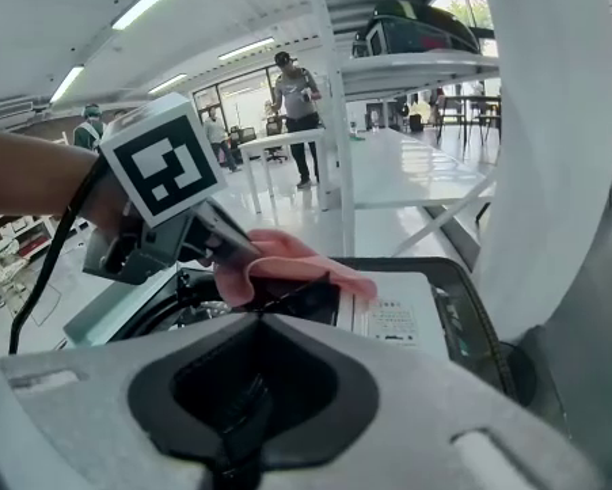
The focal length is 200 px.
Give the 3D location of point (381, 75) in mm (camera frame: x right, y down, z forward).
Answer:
(315, -608, 606)

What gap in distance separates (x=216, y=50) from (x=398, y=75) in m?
4.363

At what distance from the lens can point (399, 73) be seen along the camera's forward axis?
59.6 centimetres

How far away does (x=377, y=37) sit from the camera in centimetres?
47.7

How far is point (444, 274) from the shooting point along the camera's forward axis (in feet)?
1.016

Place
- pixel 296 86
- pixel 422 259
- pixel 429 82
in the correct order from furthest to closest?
pixel 296 86, pixel 429 82, pixel 422 259

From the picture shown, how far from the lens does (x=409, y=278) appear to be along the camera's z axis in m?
0.204

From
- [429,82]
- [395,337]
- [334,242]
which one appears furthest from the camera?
[334,242]

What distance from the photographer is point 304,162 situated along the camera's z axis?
8.498 feet

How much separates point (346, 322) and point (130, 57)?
4767 millimetres

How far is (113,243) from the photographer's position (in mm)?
126

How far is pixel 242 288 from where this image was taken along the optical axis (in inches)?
7.94

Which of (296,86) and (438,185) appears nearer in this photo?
(438,185)

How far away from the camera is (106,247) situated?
0.130 meters

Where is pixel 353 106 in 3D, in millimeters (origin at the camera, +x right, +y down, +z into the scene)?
(1198, -3051, 4032)

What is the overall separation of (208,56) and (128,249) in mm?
5022

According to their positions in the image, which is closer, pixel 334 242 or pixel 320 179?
pixel 334 242

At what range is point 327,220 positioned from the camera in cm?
189.3

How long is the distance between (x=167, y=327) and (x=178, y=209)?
132mm

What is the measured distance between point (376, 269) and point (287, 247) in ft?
0.580

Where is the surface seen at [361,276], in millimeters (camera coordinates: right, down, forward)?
(53, 30, 200)

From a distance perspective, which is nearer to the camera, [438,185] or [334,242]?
[438,185]

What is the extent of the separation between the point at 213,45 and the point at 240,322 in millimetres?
4870
